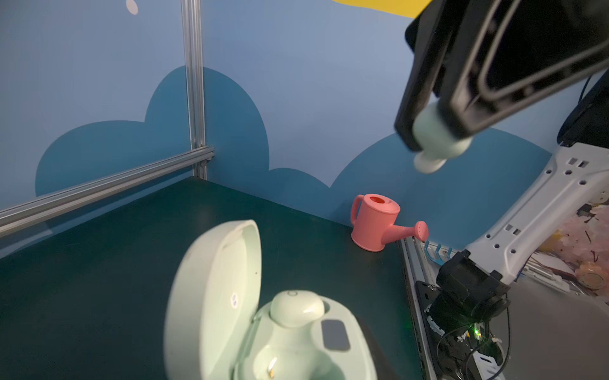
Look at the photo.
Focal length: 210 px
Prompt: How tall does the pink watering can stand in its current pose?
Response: 12.0 cm.

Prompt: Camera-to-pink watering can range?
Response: 52.2 cm.

